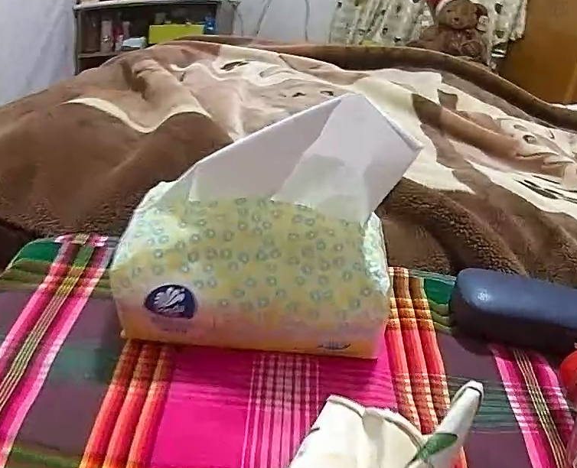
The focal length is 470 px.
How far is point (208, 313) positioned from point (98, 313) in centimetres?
8.0

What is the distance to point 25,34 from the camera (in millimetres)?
1556

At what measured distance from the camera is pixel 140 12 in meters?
2.07

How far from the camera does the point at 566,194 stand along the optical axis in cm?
69.2

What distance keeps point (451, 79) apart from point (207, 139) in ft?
3.50

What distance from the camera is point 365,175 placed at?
0.724 feet

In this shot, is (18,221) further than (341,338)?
Yes

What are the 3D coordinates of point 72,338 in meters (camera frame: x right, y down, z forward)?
(-0.116, 0.048, 0.229)

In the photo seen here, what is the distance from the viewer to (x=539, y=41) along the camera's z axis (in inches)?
75.77

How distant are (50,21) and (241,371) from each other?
2078 millimetres

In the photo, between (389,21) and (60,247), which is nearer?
(60,247)

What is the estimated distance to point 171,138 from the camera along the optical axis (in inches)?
18.81

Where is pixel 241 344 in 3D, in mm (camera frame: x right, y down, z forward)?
(-23, 53, 225)

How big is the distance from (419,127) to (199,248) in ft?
2.57

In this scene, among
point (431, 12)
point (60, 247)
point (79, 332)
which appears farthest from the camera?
point (431, 12)

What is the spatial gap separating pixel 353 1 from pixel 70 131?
2129 mm

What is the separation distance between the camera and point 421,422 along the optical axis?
199mm

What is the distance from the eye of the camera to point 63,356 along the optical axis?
21.6 cm

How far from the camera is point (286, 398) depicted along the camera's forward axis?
0.20 m

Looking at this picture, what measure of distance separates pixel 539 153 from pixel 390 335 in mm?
765

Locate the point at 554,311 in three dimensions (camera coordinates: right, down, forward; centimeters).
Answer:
(16.1, 4.0, 25.1)

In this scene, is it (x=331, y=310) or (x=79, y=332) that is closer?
(x=331, y=310)

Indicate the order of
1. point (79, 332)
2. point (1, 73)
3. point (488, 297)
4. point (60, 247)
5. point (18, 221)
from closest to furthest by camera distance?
point (79, 332), point (488, 297), point (60, 247), point (18, 221), point (1, 73)
